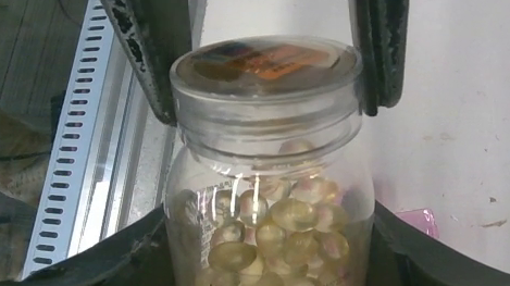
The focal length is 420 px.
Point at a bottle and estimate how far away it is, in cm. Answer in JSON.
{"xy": [269, 202], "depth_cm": 8.3}
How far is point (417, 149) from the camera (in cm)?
30.7
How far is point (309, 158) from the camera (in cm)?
8.0
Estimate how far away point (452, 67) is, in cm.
31.8
